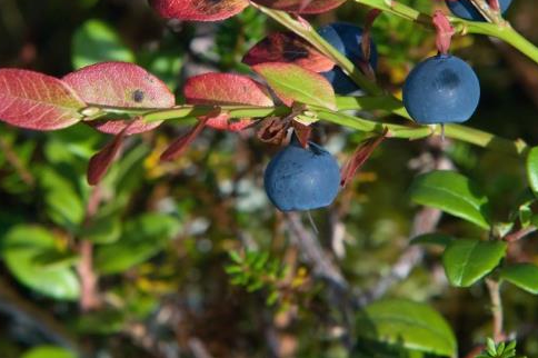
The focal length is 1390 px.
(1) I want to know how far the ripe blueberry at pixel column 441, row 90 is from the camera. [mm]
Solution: About 143 mm.
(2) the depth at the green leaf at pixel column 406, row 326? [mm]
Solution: About 175 mm.
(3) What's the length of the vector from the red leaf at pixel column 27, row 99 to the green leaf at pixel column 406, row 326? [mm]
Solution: About 58 mm.
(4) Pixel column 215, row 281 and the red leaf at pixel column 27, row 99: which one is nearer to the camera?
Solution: The red leaf at pixel column 27, row 99.
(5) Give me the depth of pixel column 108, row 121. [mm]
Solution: About 150 mm.
